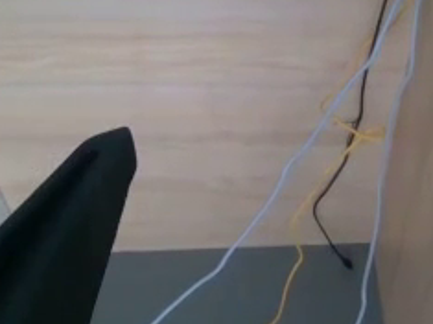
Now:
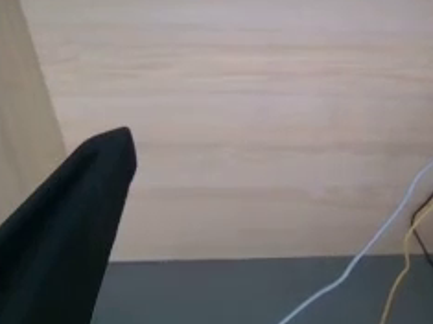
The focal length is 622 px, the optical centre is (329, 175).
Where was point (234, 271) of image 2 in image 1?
[140, 262]
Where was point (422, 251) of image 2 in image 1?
[327, 241]
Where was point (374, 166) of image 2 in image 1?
[265, 156]
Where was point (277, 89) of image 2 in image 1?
[150, 78]
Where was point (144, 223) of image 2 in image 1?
hidden
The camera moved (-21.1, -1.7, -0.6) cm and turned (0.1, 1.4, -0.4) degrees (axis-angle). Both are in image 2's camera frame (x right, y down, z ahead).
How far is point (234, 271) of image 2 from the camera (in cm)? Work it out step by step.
In image 1: (140, 262)
Lens distortion: small
With the camera's turn undone = (140, 262) rotated by (-0.1, -1.4, 0.4) degrees = (123, 262)
Parallax in x = 123 - 234 = -111 px
Pixels from centre = 123 - 329 = -206 px
Depth = (focal length × move right - pixels from centre × move ahead) / parallax = (622 × (-21.1) - (-206) × (-0.6)) / (-111) = (-13124.2 - 123.6) / (-111) = -13247.8 / (-111) = 119.3 cm
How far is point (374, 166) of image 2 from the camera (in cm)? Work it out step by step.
In image 1: (265, 156)
Lens distortion: small
With the camera's turn undone = (265, 156) rotated by (-0.1, -1.4, 0.4) degrees = (250, 157)
Parallax in x = 250 - 374 = -124 px
Pixels from centre = 250 - 329 = -79 px
Depth = (focal length × move right - pixels from centre × move ahead) / parallax = (622 × (-21.1) - (-79) × (-0.6)) / (-124) = (-13124.2 - 47.4) / (-124) = -13171.6 / (-124) = 106.2 cm
